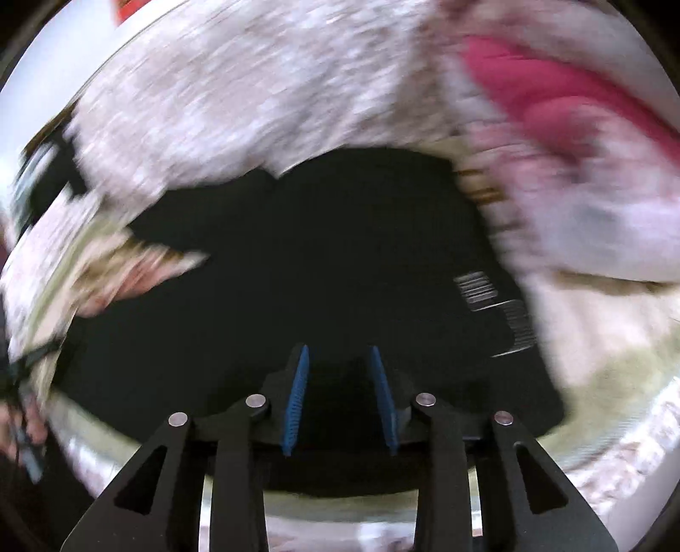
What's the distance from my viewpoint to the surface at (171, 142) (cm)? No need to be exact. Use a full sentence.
In camera coordinates, the surface at (171, 142) has a depth of 41 cm.
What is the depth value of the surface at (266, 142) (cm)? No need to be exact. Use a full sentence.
From the lens, the surface at (266, 142) is about 41 cm away.
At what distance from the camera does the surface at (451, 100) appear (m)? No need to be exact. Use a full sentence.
Relative to the camera, the surface at (451, 100) sits at a depth of 0.33 m.
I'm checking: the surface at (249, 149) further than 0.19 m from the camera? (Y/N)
Y.
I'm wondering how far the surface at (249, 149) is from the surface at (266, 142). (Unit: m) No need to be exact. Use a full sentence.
The actual distance between the surface at (266, 142) and the surface at (249, 149) is close to 0.04 m.
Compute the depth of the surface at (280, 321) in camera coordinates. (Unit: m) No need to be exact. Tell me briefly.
The depth of the surface at (280, 321) is 0.20 m.
